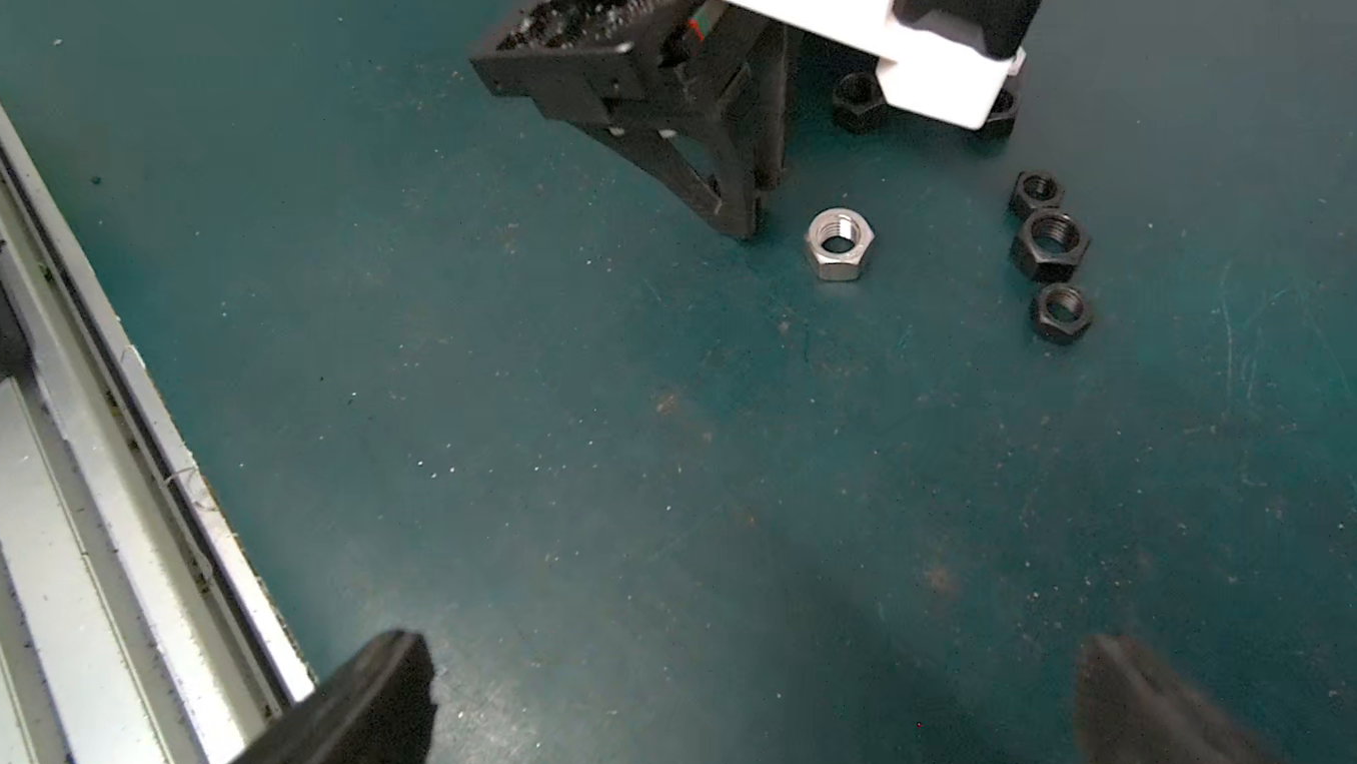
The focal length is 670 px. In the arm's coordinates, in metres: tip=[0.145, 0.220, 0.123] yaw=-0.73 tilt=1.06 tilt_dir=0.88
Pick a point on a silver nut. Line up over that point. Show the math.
Silver nut: pixel (837, 231)
Where the gripper would land: (774, 730)
Error right in the picture ≈ 0.029 m
Error up in the picture ≈ 0.159 m
Picture right, in the arm's axes = (cos(yaw), sin(yaw)) = (cos(-0.73), sin(-0.73)) = (0.745, -0.667)
Picture up, in the arm's axes = (-sin(yaw), cos(yaw)) = (0.667, 0.745)
Move = error right × picture right + error up × picture up = 0.029 × (0.745, -0.667) + 0.159 × (0.667, 0.745) = (0.128, 0.099) m
Goal = tip + move = (0.145, 0.220) + (0.128, 0.099) = (0.273, 0.319) m
Length of the move = √(0.128² + 0.099²) = 0.162 m
Lined up to begin with (within 0.02 m)? 0.162 ≥ 0.02, so no
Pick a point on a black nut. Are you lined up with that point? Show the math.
Black nut: pixel (1051, 239)
Where the gripper would land: (774, 730)
Error right in the picture ≈ 0.112 m
Error up in the picture ≈ 0.152 m
Picture right, in the arm's axes = (cos(yaw), sin(yaw)) = (cos(-0.73), sin(-0.73)) = (0.745, -0.667)
Picture up, in the arm's axes = (-sin(yaw), cos(yaw)) = (0.667, 0.745)
Move = error right × picture right + error up × picture up = 0.112 × (0.745, -0.667) + 0.152 × (0.667, 0.745) = (0.185, 0.039) m
Goal = tip + move = (0.145, 0.220) + (0.185, 0.039) = (0.330, 0.259) m
Length of the move = √(0.185² + 0.039²) = 0.189 m
Lined up (within 0.02 m)? 0.189 ≥ 0.02, so no
